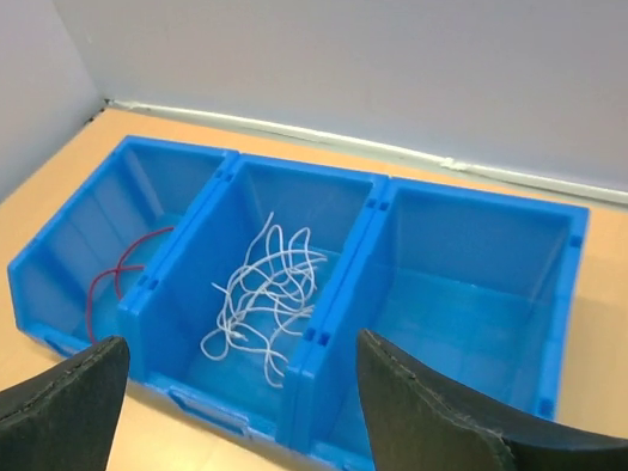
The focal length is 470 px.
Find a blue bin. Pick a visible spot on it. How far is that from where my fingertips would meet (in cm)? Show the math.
Where the fingertips would meet: at (240, 344), depth ≈ 14.9 cm
Blue bin: at (463, 274), depth ≈ 44.4 cm
Forward = object depth - fingertip depth = 44.4 - 14.9 = 29.5 cm
Right of the fingertips ≈ 20.0 cm
Down from the fingertips ≈ -2.7 cm
Distance = √(forward² + right² + down²) = √(29.5² + 20.0² + (-2.7)²) = 35.7 cm
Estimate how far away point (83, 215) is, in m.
0.49
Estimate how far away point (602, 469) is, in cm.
4.5
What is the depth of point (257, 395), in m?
0.43
